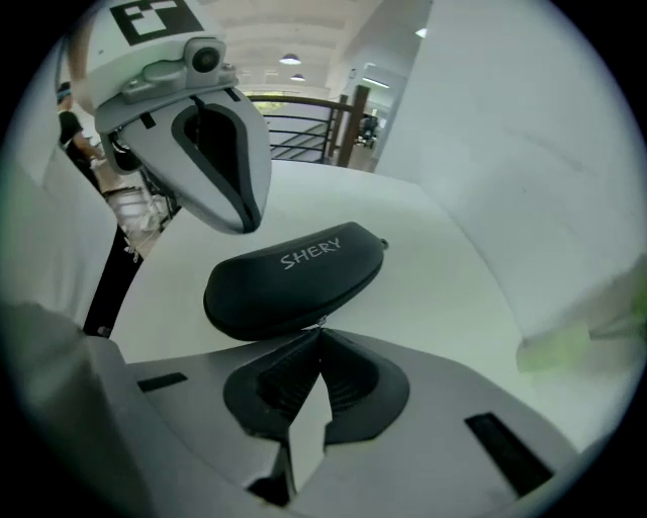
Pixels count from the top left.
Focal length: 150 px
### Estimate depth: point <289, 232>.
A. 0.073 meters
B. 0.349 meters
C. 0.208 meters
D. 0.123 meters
C

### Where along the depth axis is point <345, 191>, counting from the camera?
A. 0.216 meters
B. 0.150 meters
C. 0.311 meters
C

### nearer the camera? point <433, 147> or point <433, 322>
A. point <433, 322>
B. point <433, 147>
A

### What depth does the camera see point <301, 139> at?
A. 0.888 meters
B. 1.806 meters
B

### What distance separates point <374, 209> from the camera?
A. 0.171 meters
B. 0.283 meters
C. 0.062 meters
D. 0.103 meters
B

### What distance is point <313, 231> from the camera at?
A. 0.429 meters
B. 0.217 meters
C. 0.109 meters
B

